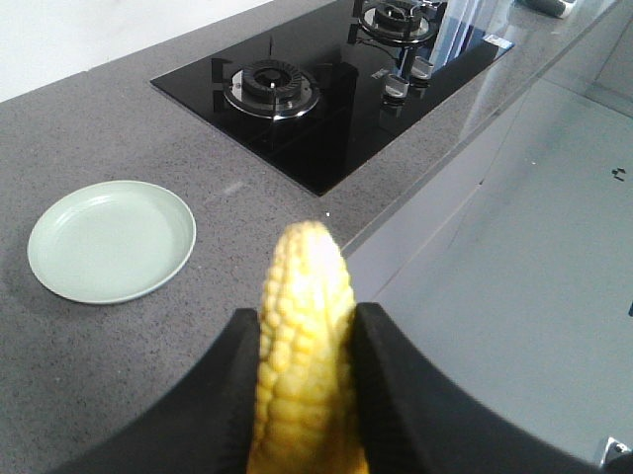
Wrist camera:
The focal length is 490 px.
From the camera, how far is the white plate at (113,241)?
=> Its depth is about 0.621 m.
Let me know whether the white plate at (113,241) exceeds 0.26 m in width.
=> no
